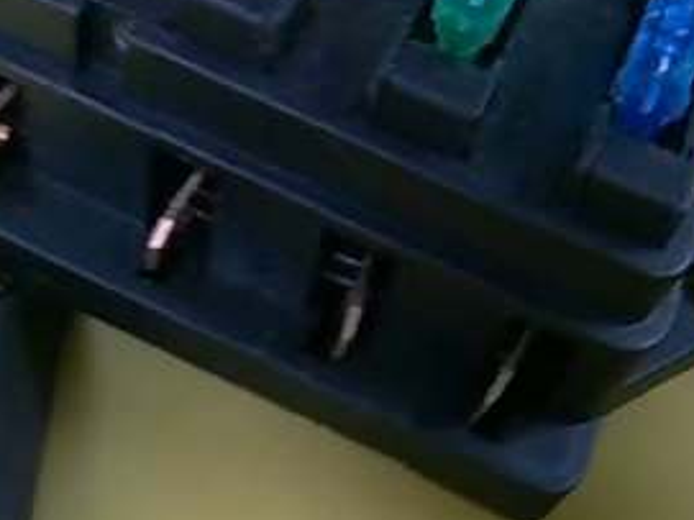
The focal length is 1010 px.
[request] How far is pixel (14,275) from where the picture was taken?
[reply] 0.086 meters
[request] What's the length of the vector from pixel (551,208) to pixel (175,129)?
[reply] 0.028 meters
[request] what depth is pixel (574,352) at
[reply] 0.076 meters
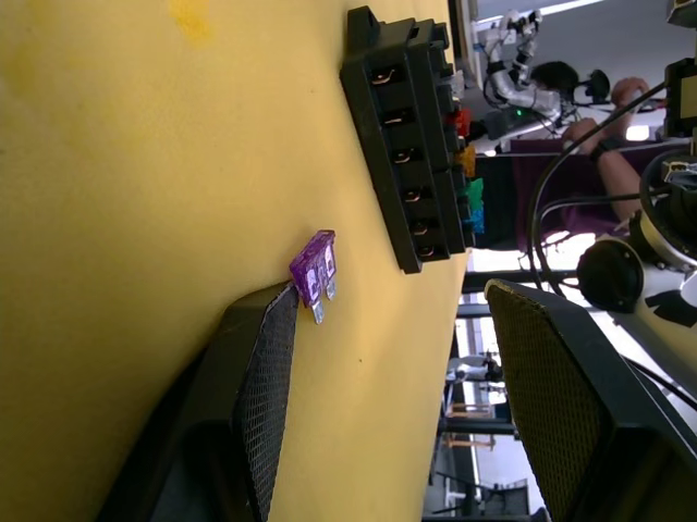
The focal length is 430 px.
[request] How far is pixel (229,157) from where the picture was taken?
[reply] 0.087 meters
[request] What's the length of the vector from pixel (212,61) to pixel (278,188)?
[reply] 0.032 meters
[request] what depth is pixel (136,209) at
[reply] 0.066 meters
